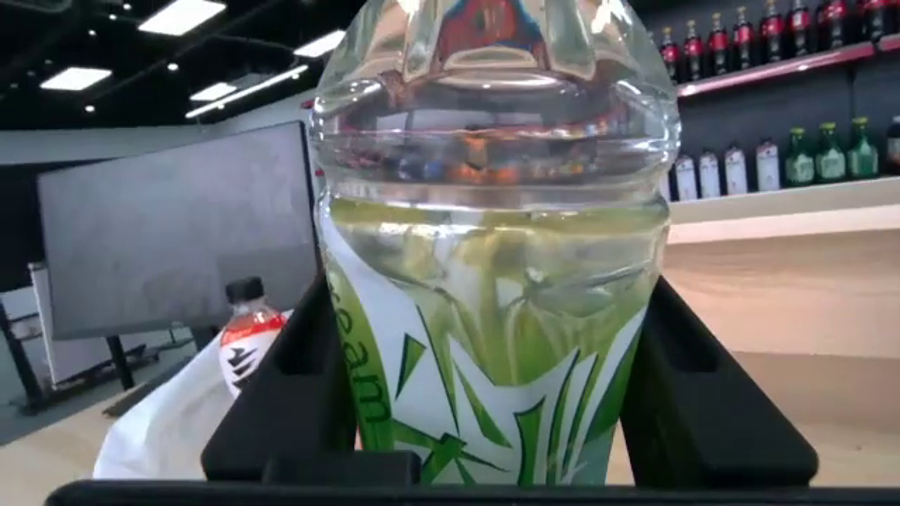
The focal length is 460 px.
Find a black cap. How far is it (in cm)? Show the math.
Position in the image: (245, 290)
Endpoints: (226, 294), (261, 285)
Span in pixels = √((261 − 226)² + (294 − 285)²) = 36 px
Physical span ≈ 2.9 cm
Depth = focal length × physical span ÷ span in pixels = 460 × 2.9 ÷ 36 = 37.1 cm
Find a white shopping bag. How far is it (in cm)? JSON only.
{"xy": [158, 437], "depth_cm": 38.7}
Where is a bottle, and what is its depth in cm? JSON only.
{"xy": [255, 325], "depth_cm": 38.4}
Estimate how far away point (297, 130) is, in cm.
68.7
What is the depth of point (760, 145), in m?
1.632
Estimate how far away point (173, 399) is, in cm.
40.0
